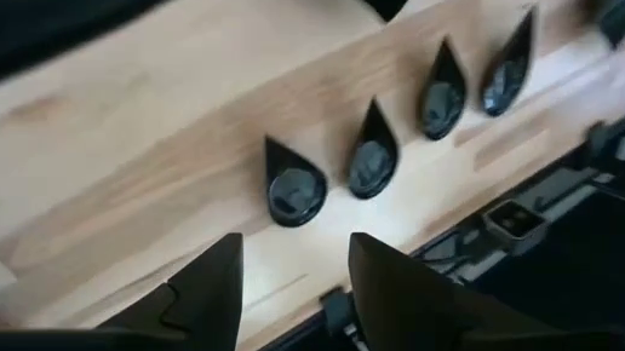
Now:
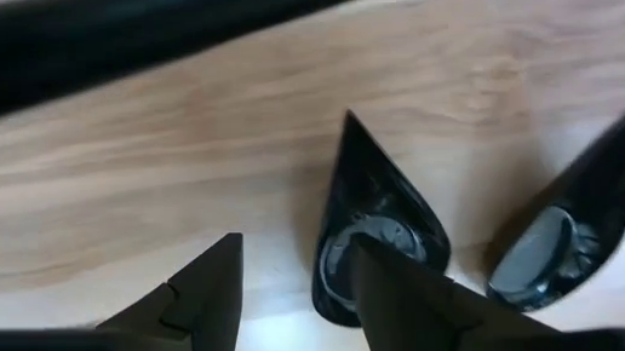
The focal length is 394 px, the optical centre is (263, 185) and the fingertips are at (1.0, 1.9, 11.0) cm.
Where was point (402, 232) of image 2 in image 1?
[302, 171]
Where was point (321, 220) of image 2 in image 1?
[266, 178]
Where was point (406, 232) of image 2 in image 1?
[303, 171]
